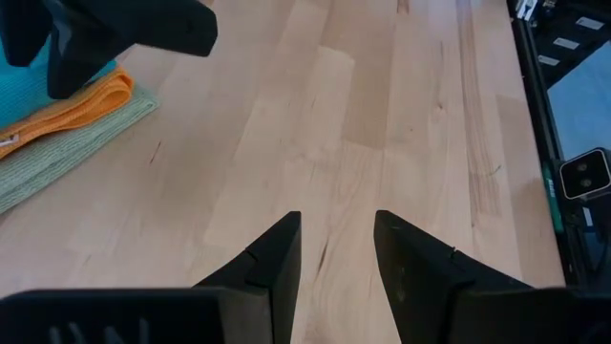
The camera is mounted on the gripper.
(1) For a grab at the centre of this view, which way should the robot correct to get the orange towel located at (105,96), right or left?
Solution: left
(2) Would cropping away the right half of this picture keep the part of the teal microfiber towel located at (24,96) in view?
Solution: yes
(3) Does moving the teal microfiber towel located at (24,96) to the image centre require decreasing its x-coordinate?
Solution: no
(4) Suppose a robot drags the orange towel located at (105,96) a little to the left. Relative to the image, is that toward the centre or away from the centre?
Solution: away from the centre
